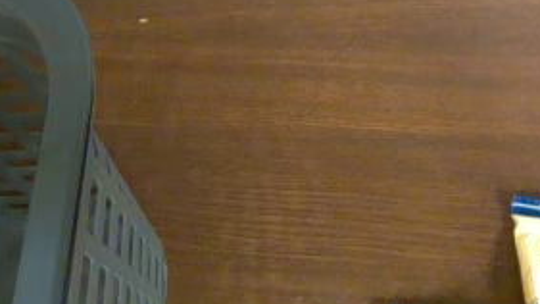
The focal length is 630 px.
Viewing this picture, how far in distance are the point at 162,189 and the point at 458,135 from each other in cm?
24.1

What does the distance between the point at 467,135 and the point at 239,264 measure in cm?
20.4

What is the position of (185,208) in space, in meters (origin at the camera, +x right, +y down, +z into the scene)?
(-0.070, 0.046, 0.508)

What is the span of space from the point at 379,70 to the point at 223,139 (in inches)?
5.61

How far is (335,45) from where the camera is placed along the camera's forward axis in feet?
1.796

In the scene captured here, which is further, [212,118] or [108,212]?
[212,118]

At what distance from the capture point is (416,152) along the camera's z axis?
0.499 metres

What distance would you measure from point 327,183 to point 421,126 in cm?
8.8

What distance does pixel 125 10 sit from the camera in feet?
1.963

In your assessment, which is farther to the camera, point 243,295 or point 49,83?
point 243,295

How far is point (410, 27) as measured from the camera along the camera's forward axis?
54.3cm

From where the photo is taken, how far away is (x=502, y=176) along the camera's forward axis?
0.483m

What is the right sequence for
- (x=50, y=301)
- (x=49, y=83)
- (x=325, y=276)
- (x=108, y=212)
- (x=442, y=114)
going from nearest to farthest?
1. (x=50, y=301)
2. (x=49, y=83)
3. (x=108, y=212)
4. (x=325, y=276)
5. (x=442, y=114)

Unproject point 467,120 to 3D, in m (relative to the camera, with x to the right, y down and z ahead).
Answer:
(0.154, -0.025, 0.504)

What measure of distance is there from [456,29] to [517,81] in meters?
0.067

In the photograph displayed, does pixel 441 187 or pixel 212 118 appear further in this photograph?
pixel 212 118

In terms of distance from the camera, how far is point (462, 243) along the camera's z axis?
0.467 meters

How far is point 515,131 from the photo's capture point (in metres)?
0.494

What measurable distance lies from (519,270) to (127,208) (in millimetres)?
282

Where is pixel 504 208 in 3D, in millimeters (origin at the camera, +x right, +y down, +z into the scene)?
(171, 42, 473)

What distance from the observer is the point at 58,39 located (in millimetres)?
232

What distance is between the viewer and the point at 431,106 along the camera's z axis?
513mm

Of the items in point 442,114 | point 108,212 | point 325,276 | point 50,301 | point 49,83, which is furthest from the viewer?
point 442,114
